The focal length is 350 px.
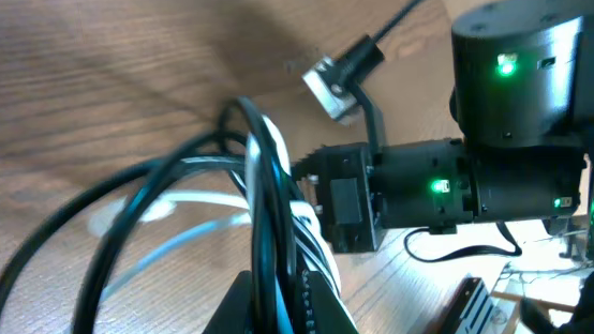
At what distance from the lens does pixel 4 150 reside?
241mm

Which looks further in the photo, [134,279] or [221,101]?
[221,101]

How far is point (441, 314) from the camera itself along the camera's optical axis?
1.752ft

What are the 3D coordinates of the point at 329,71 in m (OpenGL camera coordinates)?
(0.022, 0.066, -0.240)

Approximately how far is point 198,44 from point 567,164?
32.9cm

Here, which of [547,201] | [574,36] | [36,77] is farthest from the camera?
[36,77]

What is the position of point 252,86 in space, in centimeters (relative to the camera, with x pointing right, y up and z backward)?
(-5.1, 9.3, -39.9)

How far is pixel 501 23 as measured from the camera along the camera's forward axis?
0.159 metres

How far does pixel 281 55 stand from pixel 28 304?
1.168 ft

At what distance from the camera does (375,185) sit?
218 millimetres

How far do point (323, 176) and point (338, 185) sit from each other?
0.037 ft

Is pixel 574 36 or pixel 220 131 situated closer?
pixel 574 36

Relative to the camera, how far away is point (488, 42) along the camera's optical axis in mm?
151

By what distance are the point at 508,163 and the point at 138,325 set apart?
0.286m

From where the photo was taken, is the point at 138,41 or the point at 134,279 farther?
the point at 138,41

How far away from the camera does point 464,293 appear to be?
57.4 centimetres

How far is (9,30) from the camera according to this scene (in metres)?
0.258

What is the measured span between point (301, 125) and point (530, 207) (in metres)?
0.280

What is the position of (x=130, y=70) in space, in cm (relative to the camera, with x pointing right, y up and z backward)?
(-15.3, 8.9, -31.2)

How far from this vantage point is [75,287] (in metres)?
0.251

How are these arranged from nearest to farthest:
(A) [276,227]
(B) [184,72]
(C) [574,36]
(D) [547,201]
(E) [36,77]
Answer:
(A) [276,227] < (C) [574,36] < (D) [547,201] < (E) [36,77] < (B) [184,72]

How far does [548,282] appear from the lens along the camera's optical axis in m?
2.473

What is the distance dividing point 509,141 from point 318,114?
0.304 m
